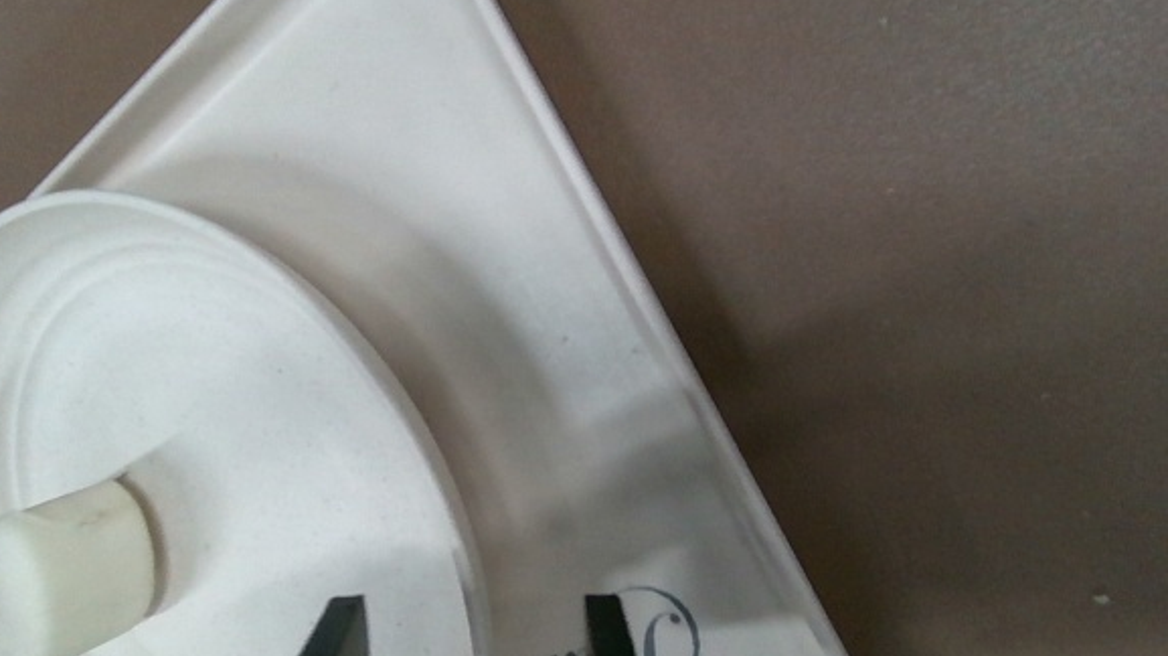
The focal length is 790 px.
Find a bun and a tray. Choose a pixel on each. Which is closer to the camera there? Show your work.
Bun: at (53, 582), depth ≈ 19.3 cm
Tray: at (480, 225), depth ≈ 16.9 cm
Depths: 16.9 < 19.3
Closer to the camera: tray
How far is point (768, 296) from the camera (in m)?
0.150
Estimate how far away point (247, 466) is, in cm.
20.1
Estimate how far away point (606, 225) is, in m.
0.151
